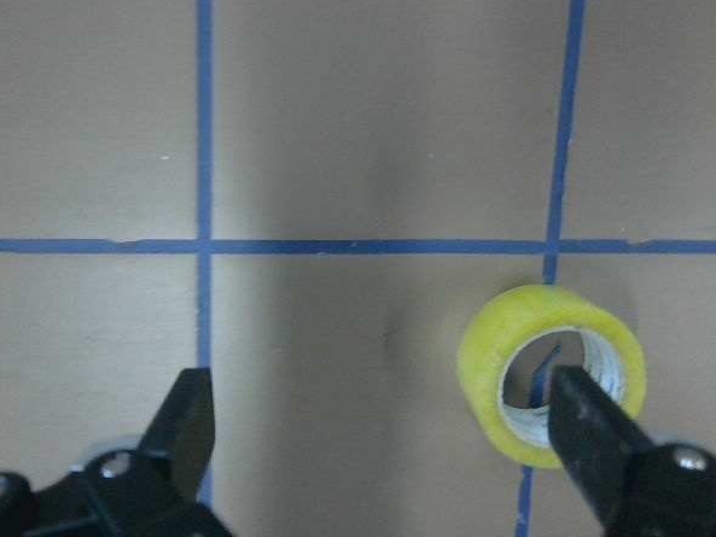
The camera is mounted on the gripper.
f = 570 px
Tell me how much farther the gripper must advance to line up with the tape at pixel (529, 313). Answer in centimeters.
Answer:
19.8 cm.
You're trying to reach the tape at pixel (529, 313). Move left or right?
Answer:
Right.
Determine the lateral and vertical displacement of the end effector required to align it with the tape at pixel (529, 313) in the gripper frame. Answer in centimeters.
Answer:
10.5 cm to the right, 4.5 cm down.
